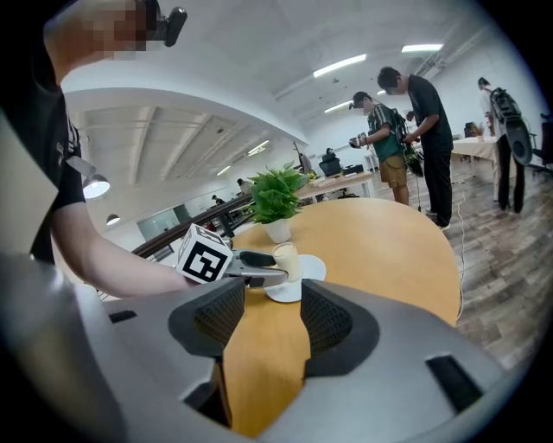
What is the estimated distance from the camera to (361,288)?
0.654ft

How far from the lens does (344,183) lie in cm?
123.7

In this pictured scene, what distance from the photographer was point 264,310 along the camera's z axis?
242 mm

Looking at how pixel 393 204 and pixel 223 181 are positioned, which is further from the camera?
pixel 223 181

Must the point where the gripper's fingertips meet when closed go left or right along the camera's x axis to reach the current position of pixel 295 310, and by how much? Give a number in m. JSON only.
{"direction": "right", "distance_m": 0.046}

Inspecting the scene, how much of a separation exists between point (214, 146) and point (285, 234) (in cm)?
526.5

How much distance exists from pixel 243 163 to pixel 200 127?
2.83 meters

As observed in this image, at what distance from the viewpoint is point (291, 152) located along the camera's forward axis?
17.585ft

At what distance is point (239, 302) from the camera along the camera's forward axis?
10.0 centimetres

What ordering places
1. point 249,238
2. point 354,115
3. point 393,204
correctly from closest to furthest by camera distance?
point 393,204 < point 249,238 < point 354,115

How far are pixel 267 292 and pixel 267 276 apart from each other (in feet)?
0.29

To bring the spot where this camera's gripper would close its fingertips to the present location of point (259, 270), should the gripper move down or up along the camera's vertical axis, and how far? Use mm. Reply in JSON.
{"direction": "down", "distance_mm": 43}

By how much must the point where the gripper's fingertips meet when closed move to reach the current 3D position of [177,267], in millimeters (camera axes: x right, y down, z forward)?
(-140, 23, 57)

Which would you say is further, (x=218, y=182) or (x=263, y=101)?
(x=218, y=182)

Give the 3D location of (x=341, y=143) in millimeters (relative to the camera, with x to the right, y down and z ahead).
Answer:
(2951, -3304, 4984)

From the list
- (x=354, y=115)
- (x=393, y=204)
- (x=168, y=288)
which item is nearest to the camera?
(x=168, y=288)

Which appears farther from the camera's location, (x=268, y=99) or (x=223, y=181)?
(x=223, y=181)

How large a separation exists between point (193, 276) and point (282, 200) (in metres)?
0.31

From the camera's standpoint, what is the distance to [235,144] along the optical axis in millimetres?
4813

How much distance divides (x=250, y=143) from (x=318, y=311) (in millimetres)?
6102

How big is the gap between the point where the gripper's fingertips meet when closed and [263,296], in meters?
0.22

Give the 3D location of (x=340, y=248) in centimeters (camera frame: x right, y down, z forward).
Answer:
(18.0, 8.7, 33.6)

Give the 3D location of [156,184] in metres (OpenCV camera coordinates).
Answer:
(-5.155, -1.431, 4.450)

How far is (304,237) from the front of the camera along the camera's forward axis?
1.594 ft

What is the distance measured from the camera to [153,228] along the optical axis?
427.9cm

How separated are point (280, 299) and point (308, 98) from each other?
548.4 cm

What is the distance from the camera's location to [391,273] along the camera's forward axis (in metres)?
0.19
